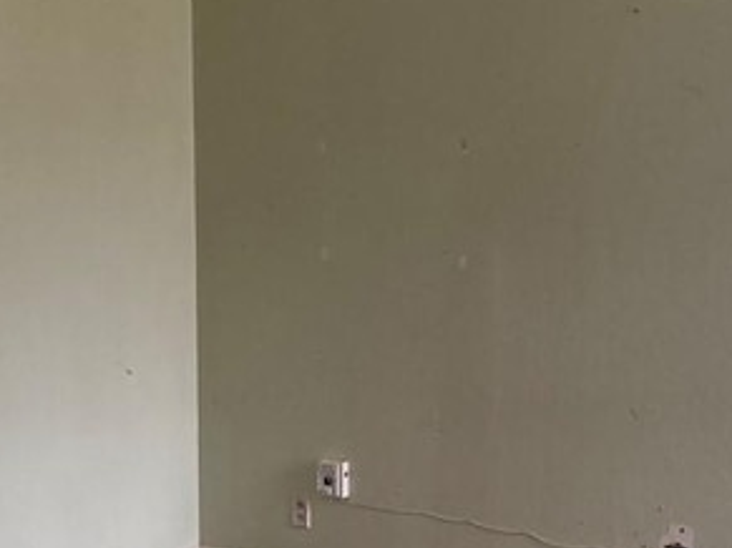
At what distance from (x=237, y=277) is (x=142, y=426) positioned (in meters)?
0.61

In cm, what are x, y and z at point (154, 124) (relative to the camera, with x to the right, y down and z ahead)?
(-71, -51, 449)

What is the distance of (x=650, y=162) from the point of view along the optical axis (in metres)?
3.78

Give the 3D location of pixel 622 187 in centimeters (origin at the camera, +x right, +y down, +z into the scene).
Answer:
(78, -26, 383)

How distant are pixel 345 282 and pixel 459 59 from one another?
0.85 m

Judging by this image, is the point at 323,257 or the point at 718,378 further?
the point at 323,257

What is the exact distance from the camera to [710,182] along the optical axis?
368 centimetres

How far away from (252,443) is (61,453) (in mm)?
722

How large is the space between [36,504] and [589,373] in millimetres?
1768

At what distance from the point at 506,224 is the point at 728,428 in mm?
942

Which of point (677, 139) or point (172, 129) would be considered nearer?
point (677, 139)

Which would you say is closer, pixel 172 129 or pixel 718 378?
pixel 718 378

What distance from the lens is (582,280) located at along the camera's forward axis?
3.92m

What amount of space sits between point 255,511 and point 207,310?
742 millimetres

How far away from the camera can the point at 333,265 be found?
4.41 meters

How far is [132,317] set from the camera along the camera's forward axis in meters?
4.43

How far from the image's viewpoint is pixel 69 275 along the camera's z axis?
418 cm

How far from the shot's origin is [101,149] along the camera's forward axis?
428 cm

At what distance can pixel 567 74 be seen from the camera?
3896 millimetres

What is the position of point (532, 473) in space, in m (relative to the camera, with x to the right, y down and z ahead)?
(0.53, 0.64, 4.06)

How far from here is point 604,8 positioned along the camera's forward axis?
383 centimetres
